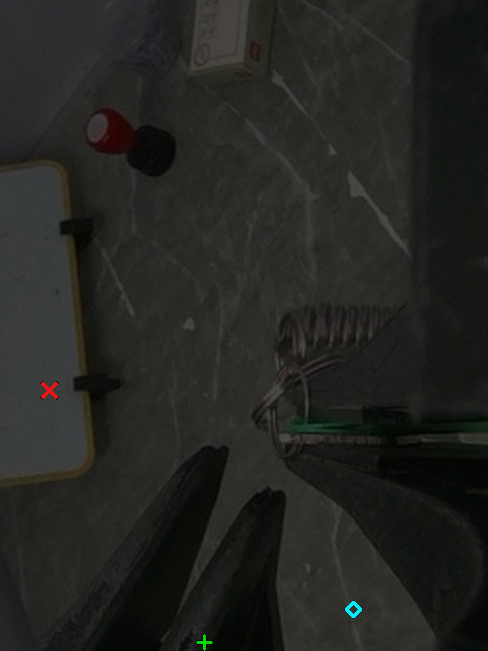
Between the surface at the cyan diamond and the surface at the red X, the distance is 32.2cm.
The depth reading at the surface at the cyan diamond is 52.4cm.
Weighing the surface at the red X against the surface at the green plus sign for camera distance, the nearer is the surface at the green plus sign.
